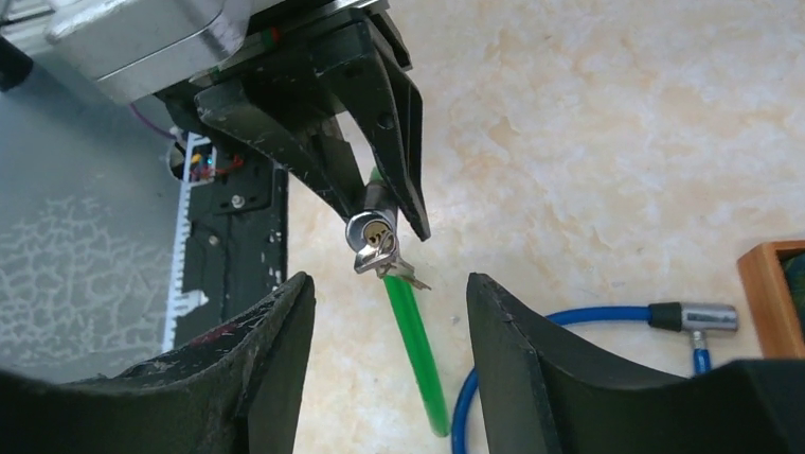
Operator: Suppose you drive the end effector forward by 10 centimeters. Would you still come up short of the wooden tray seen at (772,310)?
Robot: no
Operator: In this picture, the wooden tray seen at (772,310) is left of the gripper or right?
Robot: right
